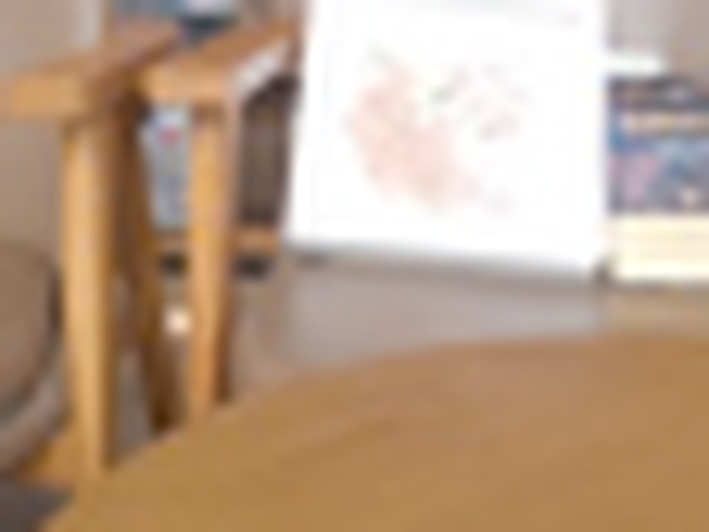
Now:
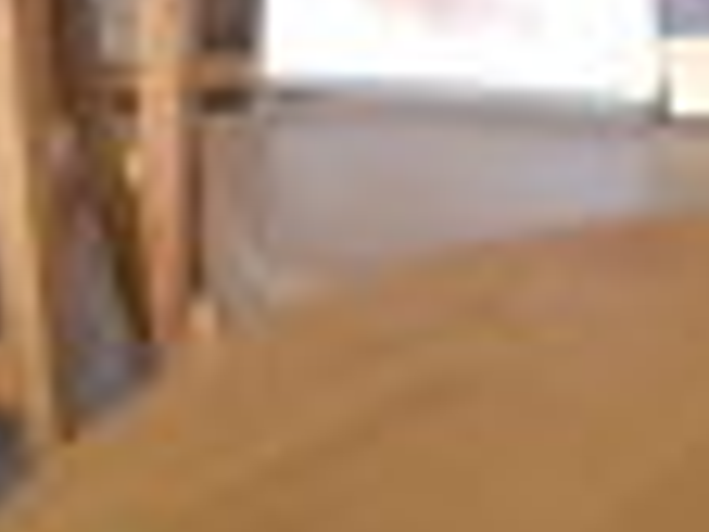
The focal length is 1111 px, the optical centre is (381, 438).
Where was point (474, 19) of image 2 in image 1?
[458, 199]
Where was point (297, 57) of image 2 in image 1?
[314, 225]
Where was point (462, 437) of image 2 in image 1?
[399, 451]
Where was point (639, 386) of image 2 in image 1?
[520, 430]
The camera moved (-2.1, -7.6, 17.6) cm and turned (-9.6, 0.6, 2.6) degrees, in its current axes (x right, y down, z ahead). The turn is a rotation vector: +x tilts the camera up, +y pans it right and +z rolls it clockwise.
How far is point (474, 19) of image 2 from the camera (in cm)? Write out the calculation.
In image 1: (458, 199)
Lens distortion: too large to triangulate
Depth: about 76.3 cm
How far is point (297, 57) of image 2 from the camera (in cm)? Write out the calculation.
In image 1: (314, 225)
Lens distortion: too large to triangulate
Depth: about 75.2 cm
